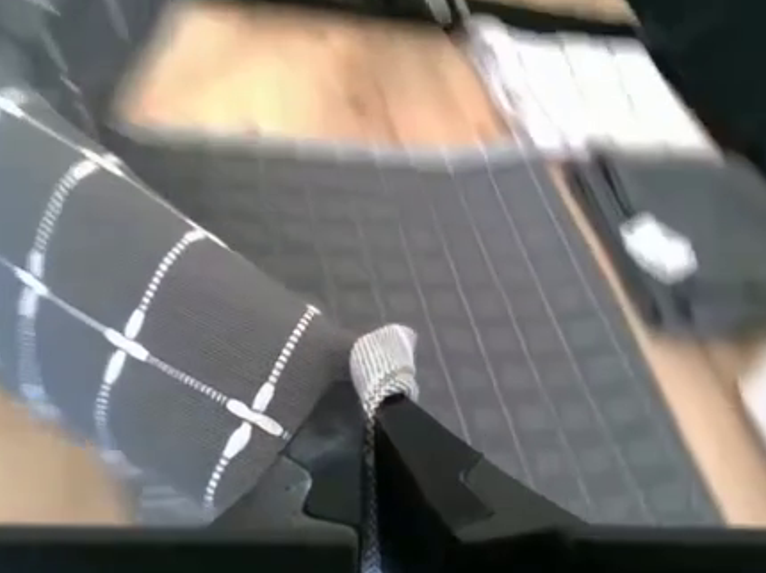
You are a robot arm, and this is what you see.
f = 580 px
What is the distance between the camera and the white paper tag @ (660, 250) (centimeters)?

48.2

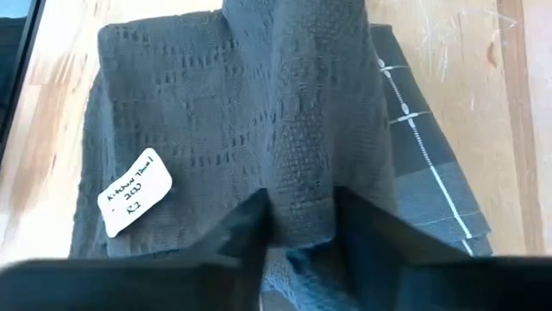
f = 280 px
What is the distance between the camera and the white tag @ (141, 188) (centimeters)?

16.1

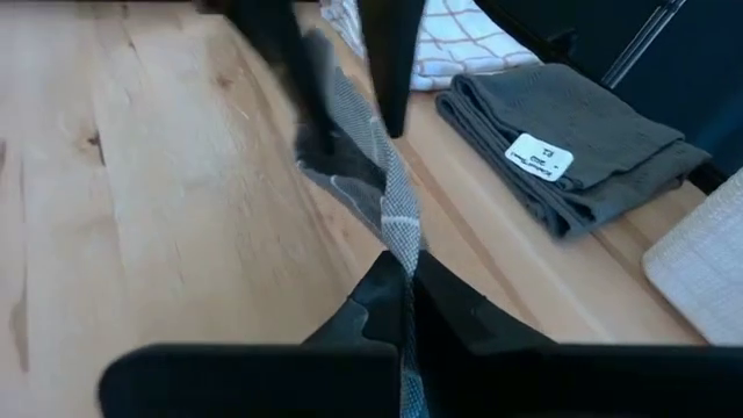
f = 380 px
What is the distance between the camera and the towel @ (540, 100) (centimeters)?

41.4

